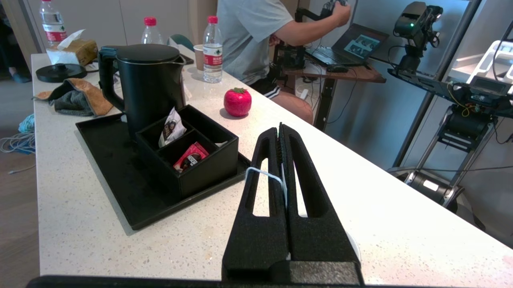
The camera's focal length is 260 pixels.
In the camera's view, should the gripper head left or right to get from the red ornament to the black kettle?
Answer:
left
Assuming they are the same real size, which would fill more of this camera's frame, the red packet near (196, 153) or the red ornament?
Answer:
the red packet
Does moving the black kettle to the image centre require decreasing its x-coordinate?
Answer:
no
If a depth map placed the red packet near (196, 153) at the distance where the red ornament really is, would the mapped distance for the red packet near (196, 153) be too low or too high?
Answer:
too high
